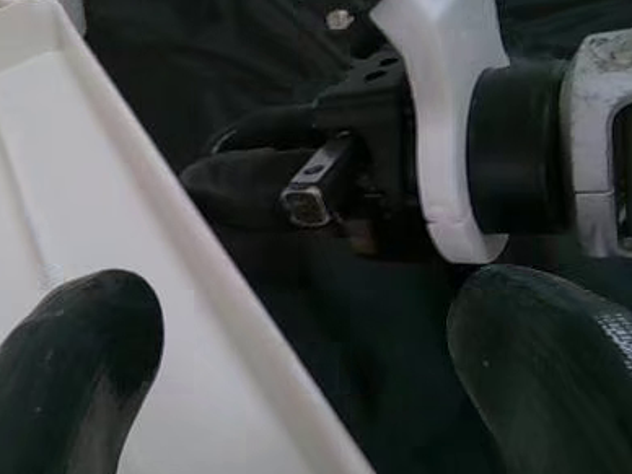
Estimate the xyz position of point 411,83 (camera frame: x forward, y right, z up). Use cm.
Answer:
(17.2, 2.4, 3.8)

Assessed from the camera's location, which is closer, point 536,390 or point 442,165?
point 536,390

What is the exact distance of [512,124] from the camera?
0.169m

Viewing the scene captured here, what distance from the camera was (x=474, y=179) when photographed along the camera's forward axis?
0.178 metres

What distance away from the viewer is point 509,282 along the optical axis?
0.307 ft

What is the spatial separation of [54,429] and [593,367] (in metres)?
0.054

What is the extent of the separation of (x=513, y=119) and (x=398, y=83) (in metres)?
0.030

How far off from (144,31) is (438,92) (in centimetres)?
31.7

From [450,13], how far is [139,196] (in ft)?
0.350

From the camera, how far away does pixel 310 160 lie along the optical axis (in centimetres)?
19.8

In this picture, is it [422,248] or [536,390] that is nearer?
[536,390]

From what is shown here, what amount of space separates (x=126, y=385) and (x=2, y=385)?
2.1cm

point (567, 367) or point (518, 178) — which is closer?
point (567, 367)

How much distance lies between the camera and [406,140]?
18.3 cm

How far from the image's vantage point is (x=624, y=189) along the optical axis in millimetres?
169

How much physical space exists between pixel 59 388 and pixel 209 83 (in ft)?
1.108

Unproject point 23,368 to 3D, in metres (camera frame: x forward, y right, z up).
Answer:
(0.065, -0.030, -0.014)

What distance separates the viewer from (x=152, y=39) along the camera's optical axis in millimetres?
426

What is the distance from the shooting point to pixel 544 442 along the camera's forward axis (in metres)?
0.078

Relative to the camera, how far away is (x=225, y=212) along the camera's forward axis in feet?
0.687

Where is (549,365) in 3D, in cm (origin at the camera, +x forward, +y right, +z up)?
(7.7, 2.6, -1.5)
